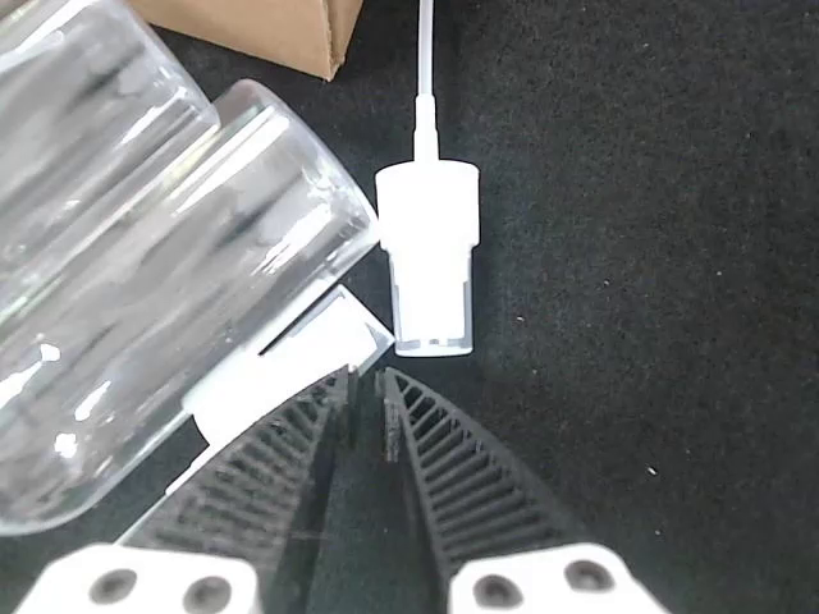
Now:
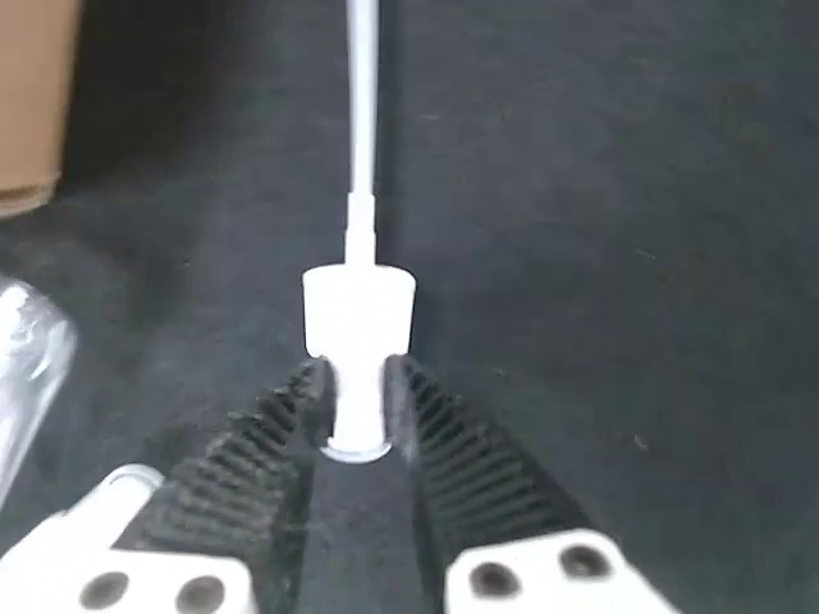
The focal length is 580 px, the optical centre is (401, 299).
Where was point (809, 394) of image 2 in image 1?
out of view
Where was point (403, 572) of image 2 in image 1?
[629, 494]
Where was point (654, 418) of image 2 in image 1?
out of view
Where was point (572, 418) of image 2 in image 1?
[801, 318]
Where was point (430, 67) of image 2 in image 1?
out of view
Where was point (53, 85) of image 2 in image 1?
out of view
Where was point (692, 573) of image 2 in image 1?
out of view
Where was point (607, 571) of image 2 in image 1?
on the gripper
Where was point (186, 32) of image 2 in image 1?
out of view
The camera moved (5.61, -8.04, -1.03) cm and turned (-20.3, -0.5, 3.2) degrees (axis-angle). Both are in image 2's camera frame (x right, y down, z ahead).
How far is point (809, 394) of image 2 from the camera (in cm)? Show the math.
Match in image 1: out of view, so can't triangulate
Depth ≈ 14.4 cm
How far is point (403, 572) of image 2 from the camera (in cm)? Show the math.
Match in image 1: (629, 494)
Lens distortion: small
Without the rotation = (629, 494) rotated by (20.3, 0.5, -3.2) degrees = (628, 270)
Shift in y = 270 - 572 = -302 px
Pixels from centre = 270 - 299 = -29 px
Depth = (focal length × move down - pixels from centre × move ahead) / shift = (580 × (-8.04) - (-29) × (-1.03)) / (-302) = (-4663.2 - 29.87) / (-302) = -4693.07 / (-302) = 15.5 cm
